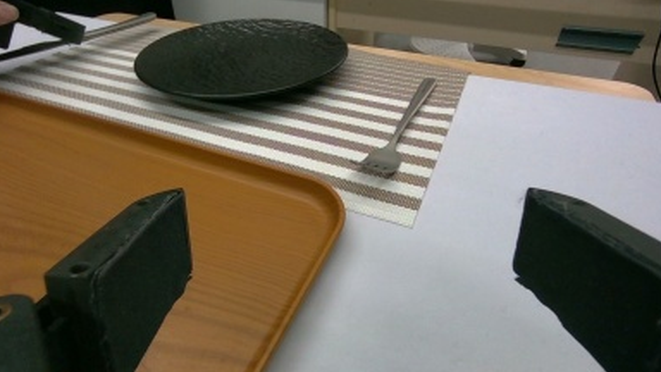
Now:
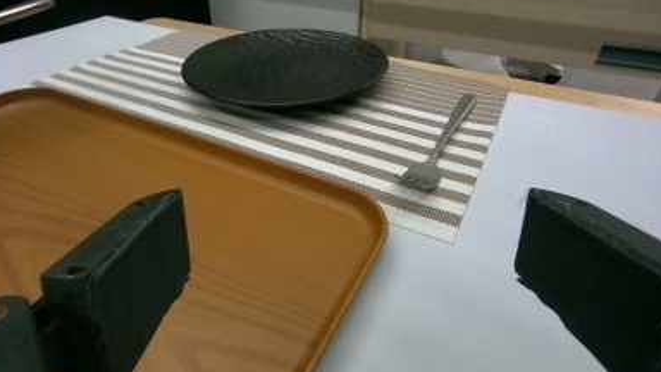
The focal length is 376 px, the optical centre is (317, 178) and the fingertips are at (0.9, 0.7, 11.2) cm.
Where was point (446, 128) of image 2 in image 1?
[406, 112]
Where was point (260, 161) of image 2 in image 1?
[217, 154]
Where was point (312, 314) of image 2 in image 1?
[267, 307]
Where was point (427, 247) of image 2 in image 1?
[385, 231]
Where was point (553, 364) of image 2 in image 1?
[510, 340]
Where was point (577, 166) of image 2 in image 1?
[534, 144]
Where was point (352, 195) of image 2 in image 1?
[310, 184]
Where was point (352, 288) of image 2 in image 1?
[307, 278]
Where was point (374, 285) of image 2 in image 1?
[331, 273]
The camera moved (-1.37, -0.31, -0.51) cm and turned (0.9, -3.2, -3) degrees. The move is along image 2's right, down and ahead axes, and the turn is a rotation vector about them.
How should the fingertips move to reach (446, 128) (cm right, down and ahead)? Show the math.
Same point in image 1: (406, 112)
Lens distortion: small
With the camera's turn undone = (406, 112) rotated by (-0.9, 3.2, 3) degrees = (431, 122)
Disparity in x = 431 − 446 = -15 px
Pixels from centre = 431 − 317 = 114 px
Depth = (focal length × move right − pixels from centre × move ahead) ÷ disparity = (376 × (-1.37) − 114 × (-0.51)) ÷ (-15) = (-515.12 − (-58.14)) ÷ (-15) = -456.98 ÷ (-15) = 30.5 cm
Right of the camera = (x − centre x) × depth ÷ focal length = (446 − 317) × 30.5 ÷ 376 = 10.5 cm
Down from the camera = (y − centre y) × depth ÷ focal length = (128 − 178) × 30.5 ÷ 376 = -4.1 cm
From the fingertips = (right, down, depth) − fingertips = (10.5, -4.1, 30.5) − (0.9, 0.7, 11.2) = (9.6, -4.8, 19.3) cm
Between the fingers? no
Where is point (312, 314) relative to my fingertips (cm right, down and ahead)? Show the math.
Same point in image 1: (267, 307)
Lens distortion: small
With the camera's turn undone = (267, 307) rotated by (-0.9, 3.2, 3) degrees = (281, 311)
Disparity in x = 281 − 312 = -31 px
Pixels from centre = 281 − 317 = -36 px
Depth = (focal length × move right − pixels from centre × move ahead) ÷ disparity = (376 × (-1.37) − (-36) × (-0.51)) ÷ (-31) = (-515.12 − 18.36) ÷ (-31) = -533.48 ÷ (-31) = 17.2 cm
Right of the camera = (x − centre x) × depth ÷ focal length = (312 − 317) × 17.2 ÷ 376 = -0.2 cm
Down from the camera = (y − centre y) × depth ÷ focal length = (314 − 178) × 17.2 ÷ 376 = 6.2 cm
From the fingertips = (right, down, depth) − fingertips = (-0.2, 6.2, 17.2) − (0.9, 0.7, 11.2) = (-1.1, 5.5, 6.0) cm
Between the fingers? no
